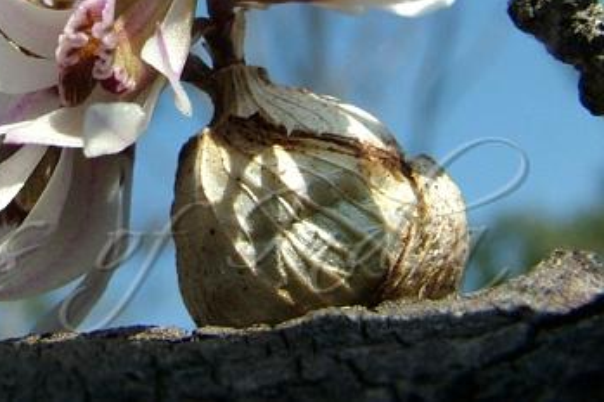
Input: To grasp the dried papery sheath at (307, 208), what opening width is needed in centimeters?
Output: That'd be about 2.2 centimeters.
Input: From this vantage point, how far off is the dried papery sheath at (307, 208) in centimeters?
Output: The depth is 15.8 centimeters.
